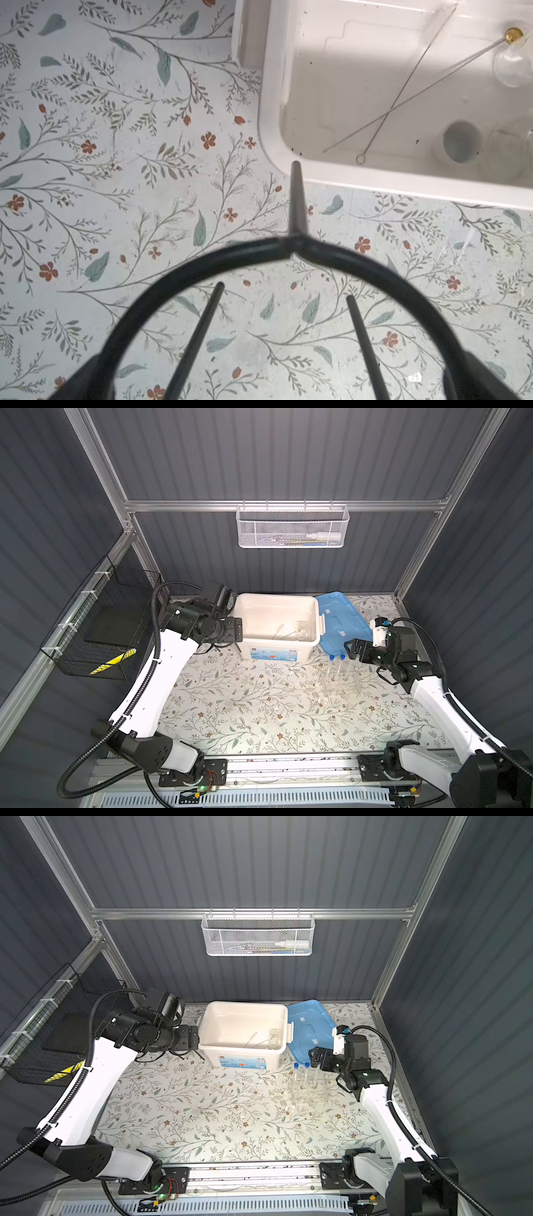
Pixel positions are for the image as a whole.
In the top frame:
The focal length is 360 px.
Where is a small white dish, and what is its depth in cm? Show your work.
Position in the image: (461, 142)
Endpoints: (445, 130), (474, 160)
Apparent span = √((474 - 445)² + (160 - 130)²) = 42 px
Real span ≈ 4.1 cm
Depth = focal length × real span / apparent span = 360 × 4.1 / 42 = 35.1 cm
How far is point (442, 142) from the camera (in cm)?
37.6
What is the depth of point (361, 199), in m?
0.390
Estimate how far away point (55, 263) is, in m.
0.372
